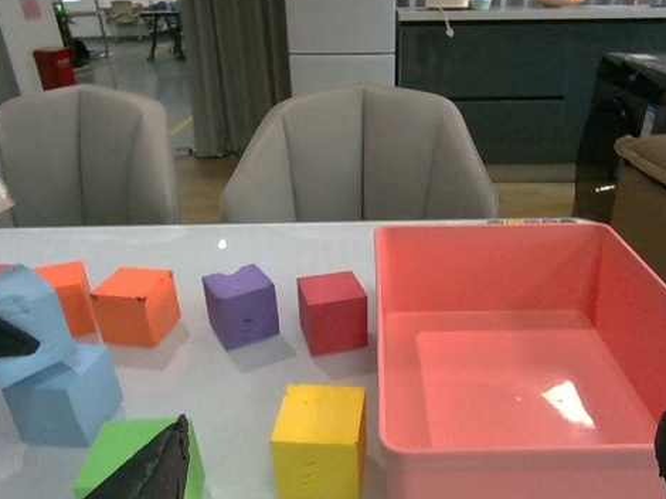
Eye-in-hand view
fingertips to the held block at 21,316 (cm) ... 38.8
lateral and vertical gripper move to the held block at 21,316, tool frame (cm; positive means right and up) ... (-24.7, -13.9)
